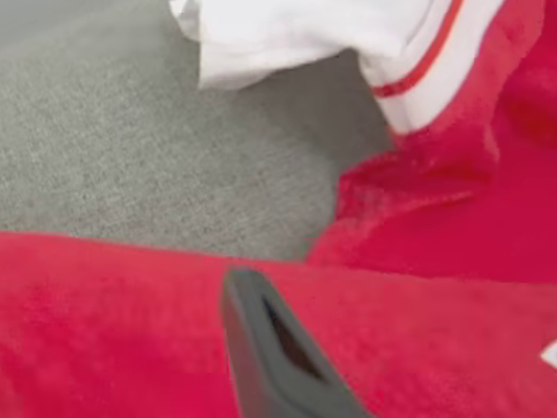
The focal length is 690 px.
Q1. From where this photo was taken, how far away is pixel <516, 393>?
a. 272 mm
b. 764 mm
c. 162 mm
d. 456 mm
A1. c

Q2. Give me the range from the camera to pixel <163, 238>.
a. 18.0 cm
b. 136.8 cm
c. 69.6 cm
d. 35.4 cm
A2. a

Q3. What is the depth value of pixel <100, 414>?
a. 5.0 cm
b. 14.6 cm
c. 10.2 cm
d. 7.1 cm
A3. b

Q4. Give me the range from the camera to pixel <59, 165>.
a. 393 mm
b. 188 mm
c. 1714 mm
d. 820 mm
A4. b

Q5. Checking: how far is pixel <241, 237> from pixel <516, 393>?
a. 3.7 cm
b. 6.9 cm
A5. b

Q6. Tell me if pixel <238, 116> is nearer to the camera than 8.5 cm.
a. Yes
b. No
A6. b

